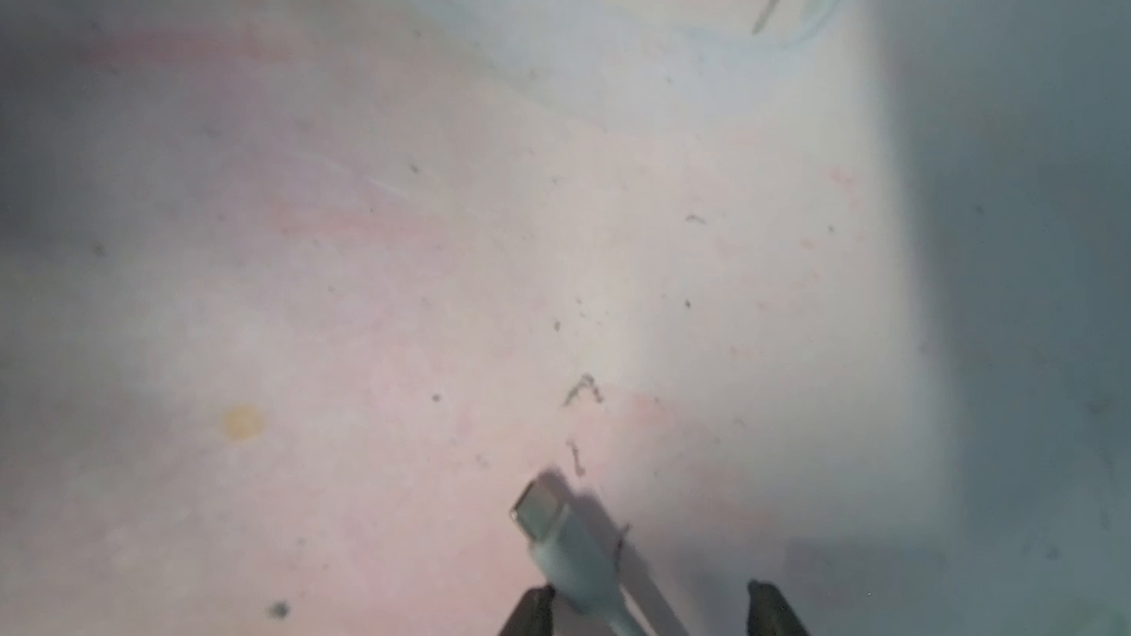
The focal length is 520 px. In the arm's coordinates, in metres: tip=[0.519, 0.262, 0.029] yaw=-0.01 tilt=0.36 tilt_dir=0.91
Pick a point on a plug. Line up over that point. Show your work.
Plug: at (541, 513)
Spot straight below the gripper: (630, 577)
Error right in the picture: about -0.017 m
Error up in the picture: about 0.015 m
Picture right, in the arm's axes = (cos(yaw), sin(yaw)) = (cos(-0.01), sin(-0.01)) = (1.000, -0.010)
Picture up, in the arm's axes = (-sin(yaw), cos(yaw)) = (0.010, 1.000)
Move = error right * picture right + error up * picture up = -0.017 * (1.000, -0.010) + 0.015 * (0.010, 1.000) = (-0.017, 0.015) m
Target = tip + move = (0.519, 0.262) + (-0.017, 0.015) = (0.502, 0.277) m
Length of the move = sqrt((-0.017)^2 + 0.015^2) = 0.023 m
Already lined up (within 0.02 m)? 0.023 >= 0.02, so no
